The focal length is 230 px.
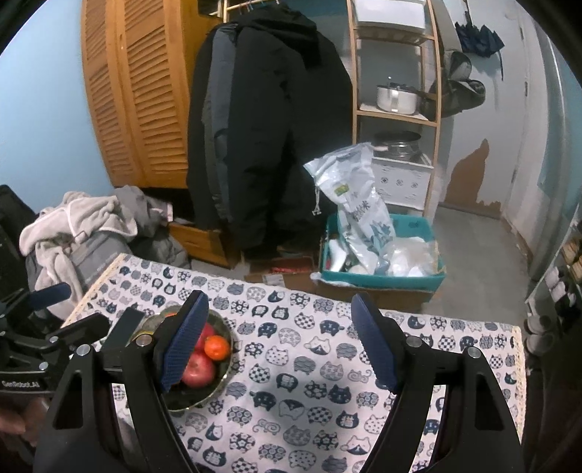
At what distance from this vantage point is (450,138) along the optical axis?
0.79 metres

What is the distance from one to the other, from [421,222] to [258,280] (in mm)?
628

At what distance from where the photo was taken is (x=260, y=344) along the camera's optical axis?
1.277 feet

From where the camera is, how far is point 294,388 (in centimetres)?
33.0

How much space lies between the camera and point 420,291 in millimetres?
543

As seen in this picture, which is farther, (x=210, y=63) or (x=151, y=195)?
(x=151, y=195)

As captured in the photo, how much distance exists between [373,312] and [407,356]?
0.03 m

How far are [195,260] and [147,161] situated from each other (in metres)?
0.55

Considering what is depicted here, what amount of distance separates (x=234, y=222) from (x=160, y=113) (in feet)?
1.68

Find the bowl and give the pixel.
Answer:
(207, 392)

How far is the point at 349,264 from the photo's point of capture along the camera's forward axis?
0.64 m

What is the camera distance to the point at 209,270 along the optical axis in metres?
1.06

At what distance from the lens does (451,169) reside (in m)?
1.26

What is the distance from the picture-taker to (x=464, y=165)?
3.939ft

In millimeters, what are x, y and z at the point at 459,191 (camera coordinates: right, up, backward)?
(1237, 322, -1321)

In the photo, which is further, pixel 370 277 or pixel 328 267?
pixel 328 267

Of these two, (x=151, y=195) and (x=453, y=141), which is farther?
(x=453, y=141)

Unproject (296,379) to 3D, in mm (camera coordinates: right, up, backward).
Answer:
(13, -247, -342)
